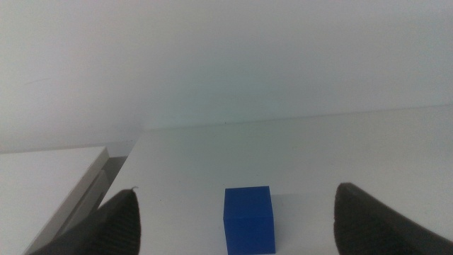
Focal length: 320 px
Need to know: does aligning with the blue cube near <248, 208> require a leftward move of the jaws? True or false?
False.
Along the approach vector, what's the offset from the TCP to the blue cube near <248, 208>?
168 mm.
